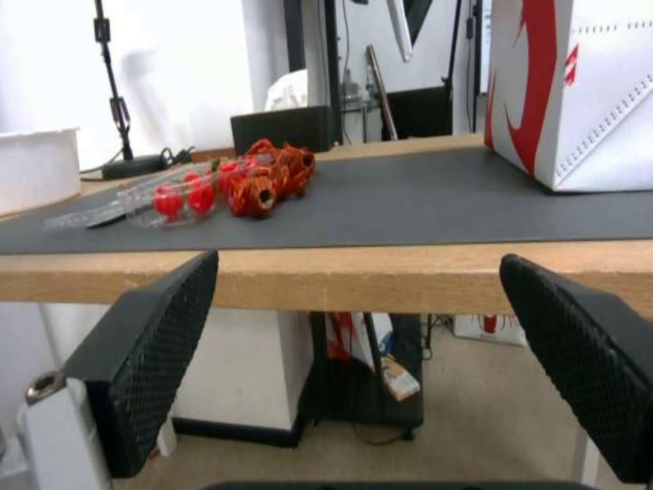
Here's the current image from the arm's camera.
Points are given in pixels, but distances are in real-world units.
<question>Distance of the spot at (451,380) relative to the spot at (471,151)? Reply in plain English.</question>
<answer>Straight-line distance, the spot at (471,151) to the spot at (451,380): 102.4 centimetres.</answer>
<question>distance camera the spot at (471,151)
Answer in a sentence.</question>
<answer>The distance between the lens and the spot at (471,151) is 53.2 centimetres.</answer>
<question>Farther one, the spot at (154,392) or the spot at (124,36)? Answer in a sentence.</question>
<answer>Between the spot at (124,36) and the spot at (154,392), the one that lies farther from the camera is the spot at (124,36).</answer>
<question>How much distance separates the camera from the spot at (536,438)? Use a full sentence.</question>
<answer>The camera's distance to the spot at (536,438) comes out to 110.5 centimetres.</answer>
